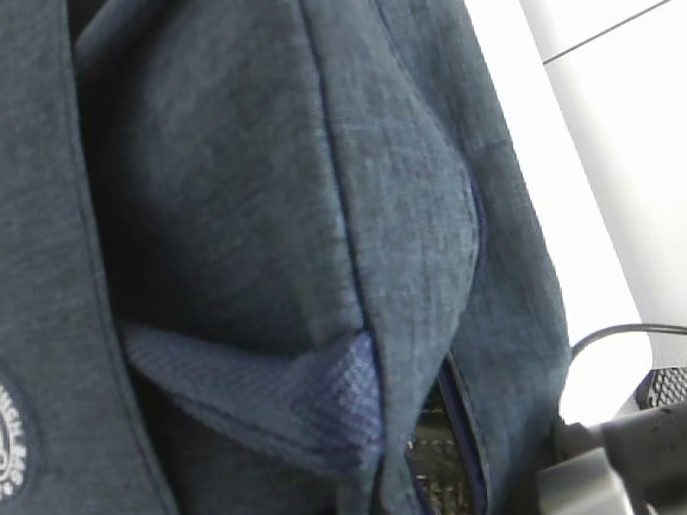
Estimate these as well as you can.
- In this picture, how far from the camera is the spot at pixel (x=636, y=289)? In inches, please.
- 27.1 in
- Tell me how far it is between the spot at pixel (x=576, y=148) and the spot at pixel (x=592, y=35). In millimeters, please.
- 129 mm
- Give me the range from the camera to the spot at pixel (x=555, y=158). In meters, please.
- 0.671 m
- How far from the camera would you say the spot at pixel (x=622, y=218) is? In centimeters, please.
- 69.1 cm
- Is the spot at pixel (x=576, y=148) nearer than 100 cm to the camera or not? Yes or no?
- Yes
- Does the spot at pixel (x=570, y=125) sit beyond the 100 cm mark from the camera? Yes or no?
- No
